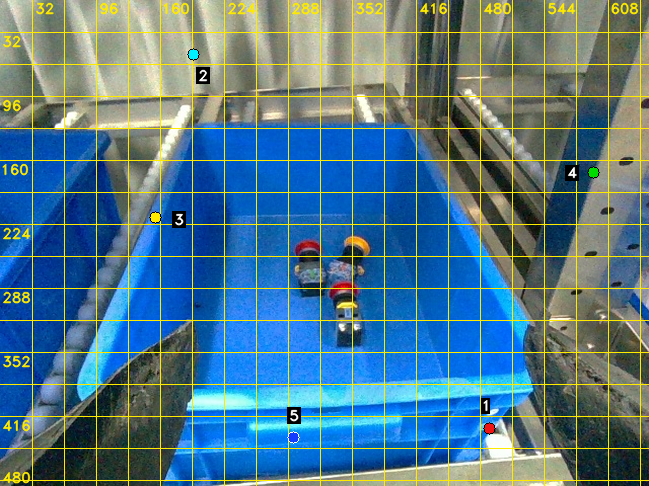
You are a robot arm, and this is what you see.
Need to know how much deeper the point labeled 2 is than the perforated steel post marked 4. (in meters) The depth gap between the perforated steel post marked 4 and the farther point labeled 2 is 0.622 m.
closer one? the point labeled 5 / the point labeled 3 In the comparison between the point labeled 5 and the point labeled 3, the closer to the camera is the point labeled 5.
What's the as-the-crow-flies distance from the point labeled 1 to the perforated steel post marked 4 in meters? The real-world distance between the point labeled 1 and the perforated steel post marked 4 is approximately 0.242 m.
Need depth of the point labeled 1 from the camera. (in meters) The estimated depth of the point labeled 1 from the camera is 0.336 m.
